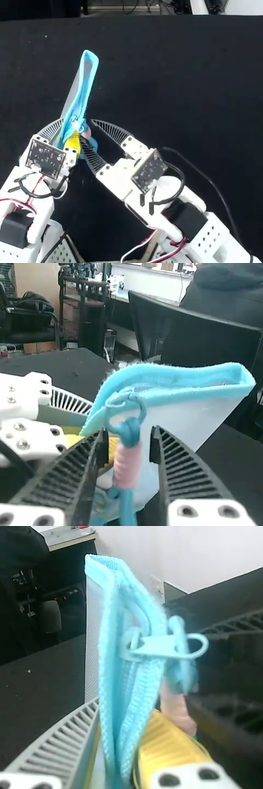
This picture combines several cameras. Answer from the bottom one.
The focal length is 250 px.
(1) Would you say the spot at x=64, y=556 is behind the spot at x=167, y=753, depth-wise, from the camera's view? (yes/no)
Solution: Yes.
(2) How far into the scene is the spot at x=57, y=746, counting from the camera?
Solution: Approximately 8.1 centimetres.
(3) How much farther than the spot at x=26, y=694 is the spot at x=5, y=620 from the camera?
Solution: Roughly 23.3 centimetres farther from the camera.
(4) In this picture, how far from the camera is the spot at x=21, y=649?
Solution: The depth is 70.8 centimetres.
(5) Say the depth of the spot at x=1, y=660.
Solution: The spot at x=1, y=660 sits about 68.5 centimetres away.
